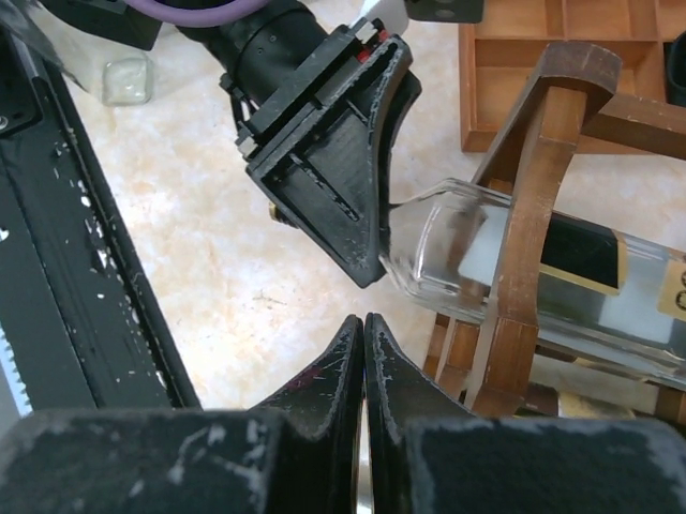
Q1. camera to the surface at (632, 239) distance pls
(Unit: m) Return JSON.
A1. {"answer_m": 0.22}

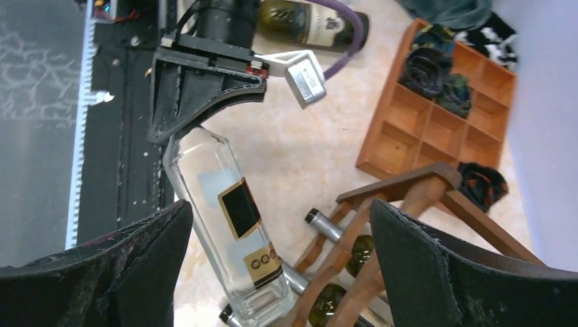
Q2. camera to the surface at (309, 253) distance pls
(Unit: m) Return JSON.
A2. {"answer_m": 0.47}

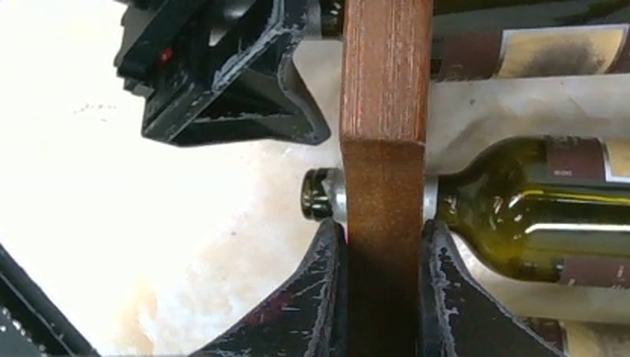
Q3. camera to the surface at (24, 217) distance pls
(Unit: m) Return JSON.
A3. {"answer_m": 0.40}

